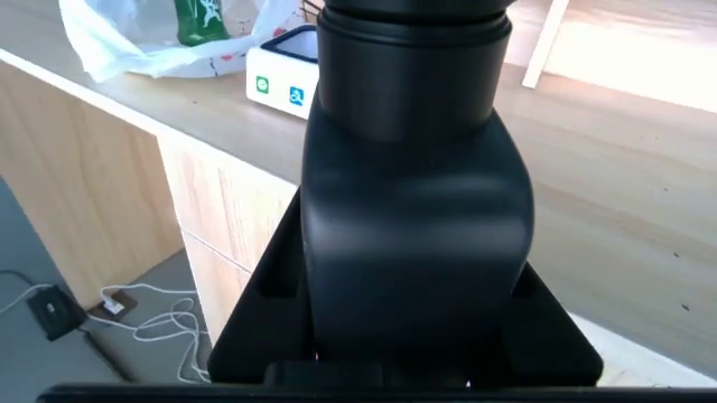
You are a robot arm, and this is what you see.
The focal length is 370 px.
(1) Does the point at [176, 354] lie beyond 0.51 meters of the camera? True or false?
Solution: true
